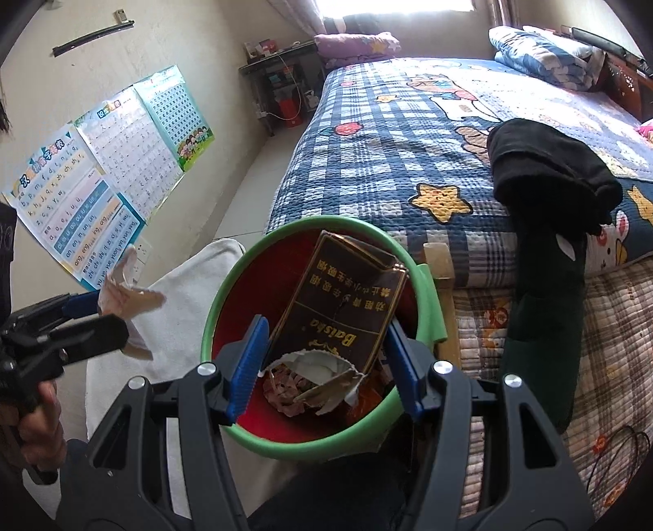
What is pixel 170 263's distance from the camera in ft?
3.31

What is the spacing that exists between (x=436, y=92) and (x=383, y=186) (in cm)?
64.4

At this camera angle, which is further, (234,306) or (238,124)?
(238,124)

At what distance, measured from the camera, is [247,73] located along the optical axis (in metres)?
1.70

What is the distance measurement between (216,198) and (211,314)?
4.244ft

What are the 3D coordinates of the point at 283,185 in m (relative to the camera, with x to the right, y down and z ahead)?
(-0.085, -0.146, 0.496)

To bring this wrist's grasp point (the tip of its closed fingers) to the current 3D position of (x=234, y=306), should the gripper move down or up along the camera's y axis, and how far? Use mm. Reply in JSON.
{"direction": "down", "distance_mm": 26}

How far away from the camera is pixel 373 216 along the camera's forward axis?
35.7cm

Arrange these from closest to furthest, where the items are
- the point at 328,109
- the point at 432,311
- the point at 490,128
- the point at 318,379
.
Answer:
1. the point at 318,379
2. the point at 432,311
3. the point at 490,128
4. the point at 328,109

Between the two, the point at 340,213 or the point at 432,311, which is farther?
the point at 340,213

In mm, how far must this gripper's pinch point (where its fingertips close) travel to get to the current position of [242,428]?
136

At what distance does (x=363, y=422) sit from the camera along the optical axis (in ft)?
0.45

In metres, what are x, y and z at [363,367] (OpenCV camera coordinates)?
(0.016, 0.047, 0.098)

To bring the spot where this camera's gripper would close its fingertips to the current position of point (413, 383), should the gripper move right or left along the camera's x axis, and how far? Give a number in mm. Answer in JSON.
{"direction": "right", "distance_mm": 28}

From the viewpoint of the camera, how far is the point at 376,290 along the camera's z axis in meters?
0.12

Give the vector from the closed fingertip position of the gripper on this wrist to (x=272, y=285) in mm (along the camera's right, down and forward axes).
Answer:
(-71, 3, 204)

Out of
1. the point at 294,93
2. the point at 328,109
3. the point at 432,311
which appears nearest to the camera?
the point at 432,311

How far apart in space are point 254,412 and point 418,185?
40.3 cm

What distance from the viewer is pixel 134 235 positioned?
0.82 m

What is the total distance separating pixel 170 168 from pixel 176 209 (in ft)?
0.70

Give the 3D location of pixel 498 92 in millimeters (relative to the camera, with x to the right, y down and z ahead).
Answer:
(673, -638, 639)

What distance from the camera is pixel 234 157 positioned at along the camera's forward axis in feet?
5.17

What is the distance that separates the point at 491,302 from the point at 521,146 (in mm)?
234

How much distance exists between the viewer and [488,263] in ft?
1.00

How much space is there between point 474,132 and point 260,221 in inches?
42.19

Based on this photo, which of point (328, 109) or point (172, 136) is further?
point (172, 136)

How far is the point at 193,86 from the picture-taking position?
1.12 m
